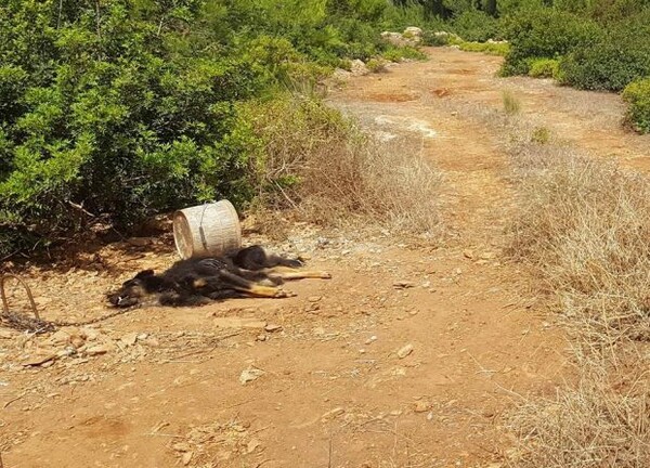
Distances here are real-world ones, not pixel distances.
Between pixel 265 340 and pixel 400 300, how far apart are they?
101 cm

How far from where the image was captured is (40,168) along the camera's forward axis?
5234mm

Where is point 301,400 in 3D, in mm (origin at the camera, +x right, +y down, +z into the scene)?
(-124, 888, 3975)

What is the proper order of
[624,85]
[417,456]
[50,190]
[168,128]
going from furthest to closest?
[624,85] > [168,128] > [50,190] > [417,456]

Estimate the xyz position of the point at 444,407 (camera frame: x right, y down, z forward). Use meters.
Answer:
(0.61, 0.89, 3.80)

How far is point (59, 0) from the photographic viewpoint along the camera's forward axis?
22.4 ft

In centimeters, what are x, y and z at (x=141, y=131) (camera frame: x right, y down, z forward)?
(-149, -83, 604)

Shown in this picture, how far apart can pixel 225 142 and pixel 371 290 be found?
6.66 ft

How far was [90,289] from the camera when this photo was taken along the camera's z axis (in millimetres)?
5594

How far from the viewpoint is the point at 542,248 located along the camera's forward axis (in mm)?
5211

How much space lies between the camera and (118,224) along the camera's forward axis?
21.7 ft

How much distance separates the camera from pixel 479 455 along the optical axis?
3.39m

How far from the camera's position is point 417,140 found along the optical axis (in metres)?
10.1

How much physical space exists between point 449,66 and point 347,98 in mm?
6533

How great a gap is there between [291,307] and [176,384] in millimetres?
1164

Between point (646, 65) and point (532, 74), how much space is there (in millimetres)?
3280

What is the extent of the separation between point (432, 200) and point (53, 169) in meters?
3.25

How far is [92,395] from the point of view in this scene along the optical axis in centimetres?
411

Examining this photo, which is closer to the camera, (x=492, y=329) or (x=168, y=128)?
(x=492, y=329)

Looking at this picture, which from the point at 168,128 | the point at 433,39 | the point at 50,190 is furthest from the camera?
the point at 433,39

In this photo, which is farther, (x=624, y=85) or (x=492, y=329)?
(x=624, y=85)

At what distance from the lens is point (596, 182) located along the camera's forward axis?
5.42m

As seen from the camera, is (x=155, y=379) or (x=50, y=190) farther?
(x=50, y=190)
